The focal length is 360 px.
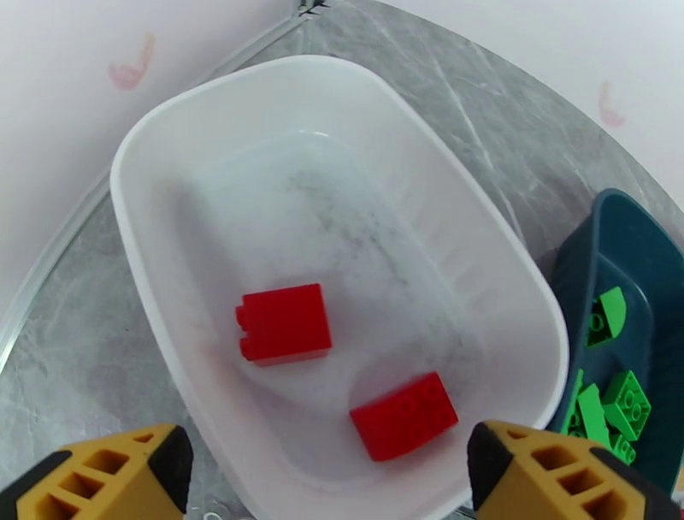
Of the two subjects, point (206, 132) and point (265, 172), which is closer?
point (206, 132)

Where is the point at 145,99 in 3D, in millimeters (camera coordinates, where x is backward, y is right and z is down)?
(-281, -180, -162)

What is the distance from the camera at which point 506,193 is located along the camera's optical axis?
252mm

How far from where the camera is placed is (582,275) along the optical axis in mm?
165

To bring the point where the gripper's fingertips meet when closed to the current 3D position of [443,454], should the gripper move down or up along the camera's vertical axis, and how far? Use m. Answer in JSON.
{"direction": "down", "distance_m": 0.044}

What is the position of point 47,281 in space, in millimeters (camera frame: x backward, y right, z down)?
(-190, -201, 10)

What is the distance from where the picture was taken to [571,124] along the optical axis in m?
0.306

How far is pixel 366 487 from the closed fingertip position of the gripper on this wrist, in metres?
0.095

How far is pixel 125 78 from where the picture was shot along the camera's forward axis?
24.2 cm

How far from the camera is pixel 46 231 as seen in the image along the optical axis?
241 mm

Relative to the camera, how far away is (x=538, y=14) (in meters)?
0.261

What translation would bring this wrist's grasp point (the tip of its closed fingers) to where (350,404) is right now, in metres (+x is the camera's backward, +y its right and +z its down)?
(-0.093, 0.007, 0.024)

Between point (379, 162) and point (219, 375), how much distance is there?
16.0cm

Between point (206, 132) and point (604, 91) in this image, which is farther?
point (604, 91)

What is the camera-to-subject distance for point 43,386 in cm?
16.3

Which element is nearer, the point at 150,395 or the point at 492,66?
the point at 150,395

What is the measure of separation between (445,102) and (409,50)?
0.084 meters

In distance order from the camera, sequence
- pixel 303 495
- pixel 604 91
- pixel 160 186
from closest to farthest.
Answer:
pixel 303 495 → pixel 160 186 → pixel 604 91

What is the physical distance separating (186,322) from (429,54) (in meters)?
0.339

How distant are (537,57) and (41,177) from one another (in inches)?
20.45

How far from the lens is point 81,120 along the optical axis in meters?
0.223

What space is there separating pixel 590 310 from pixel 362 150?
17.4 cm

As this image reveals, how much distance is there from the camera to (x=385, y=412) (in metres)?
0.167

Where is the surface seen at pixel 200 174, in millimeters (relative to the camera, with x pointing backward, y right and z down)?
(-221, -88, -62)

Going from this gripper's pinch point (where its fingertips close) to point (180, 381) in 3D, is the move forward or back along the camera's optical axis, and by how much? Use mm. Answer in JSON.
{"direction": "forward", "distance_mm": 30}

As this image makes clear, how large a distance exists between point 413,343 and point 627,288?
21.4 centimetres

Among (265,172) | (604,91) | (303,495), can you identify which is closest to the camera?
(303,495)
